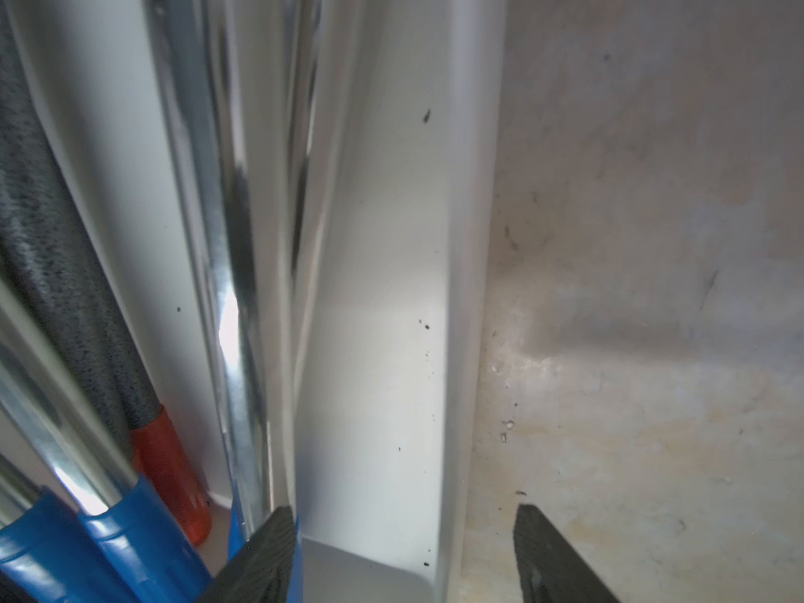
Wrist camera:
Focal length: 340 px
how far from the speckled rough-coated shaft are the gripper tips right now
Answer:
16.4 cm
